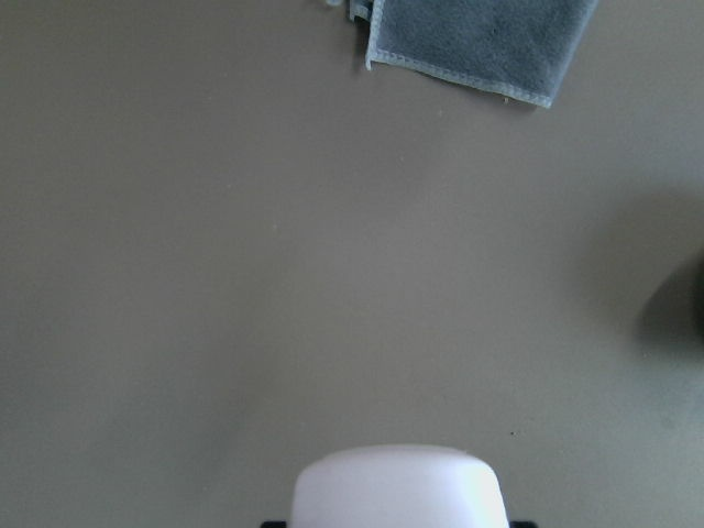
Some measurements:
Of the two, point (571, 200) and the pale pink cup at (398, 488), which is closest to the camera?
The pale pink cup at (398, 488)
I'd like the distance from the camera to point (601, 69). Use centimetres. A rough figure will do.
28 cm
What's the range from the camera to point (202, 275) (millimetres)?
296 mm
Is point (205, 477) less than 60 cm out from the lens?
Yes
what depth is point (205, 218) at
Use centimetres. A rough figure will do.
29 cm
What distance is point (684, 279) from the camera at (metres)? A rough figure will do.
0.33 m
